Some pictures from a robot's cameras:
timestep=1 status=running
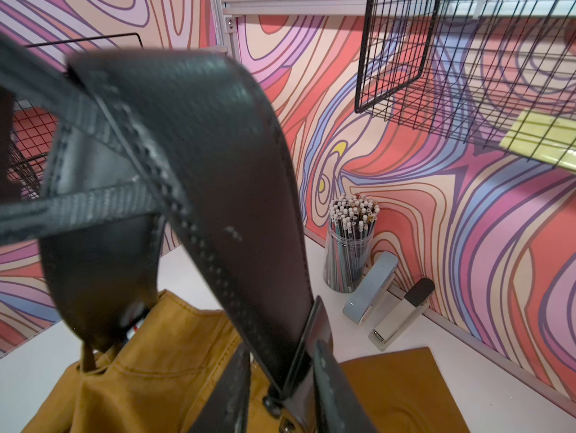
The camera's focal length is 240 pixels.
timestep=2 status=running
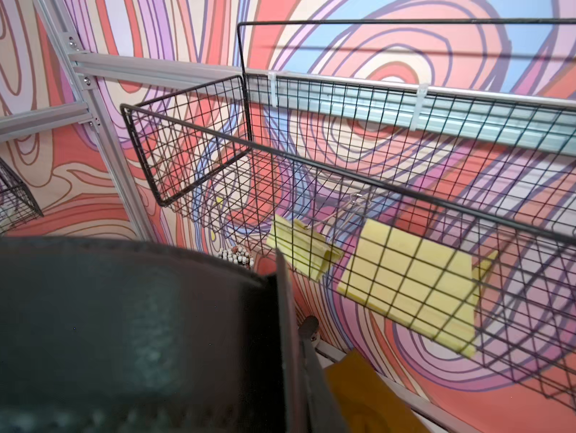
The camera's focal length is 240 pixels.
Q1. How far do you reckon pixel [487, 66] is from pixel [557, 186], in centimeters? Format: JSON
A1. {"value_cm": 12.4}

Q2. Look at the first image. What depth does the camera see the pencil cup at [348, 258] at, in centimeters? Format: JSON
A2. {"value_cm": 46.1}

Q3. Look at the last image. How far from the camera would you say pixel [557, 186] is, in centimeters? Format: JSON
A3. {"value_cm": 22.9}

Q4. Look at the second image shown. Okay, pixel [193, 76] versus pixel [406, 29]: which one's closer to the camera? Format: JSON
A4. {"value": "pixel [406, 29]"}

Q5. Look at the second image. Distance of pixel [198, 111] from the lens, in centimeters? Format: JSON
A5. {"value_cm": 40.7}

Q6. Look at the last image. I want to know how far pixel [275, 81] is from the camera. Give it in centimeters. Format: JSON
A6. {"value_cm": 26.5}

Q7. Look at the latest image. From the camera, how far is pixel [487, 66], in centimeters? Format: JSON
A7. {"value_cm": 21.5}

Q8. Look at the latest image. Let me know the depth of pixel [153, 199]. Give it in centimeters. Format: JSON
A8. {"value_cm": 62.5}

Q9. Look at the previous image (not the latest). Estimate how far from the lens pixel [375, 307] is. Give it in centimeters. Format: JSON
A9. {"value_cm": 49.7}

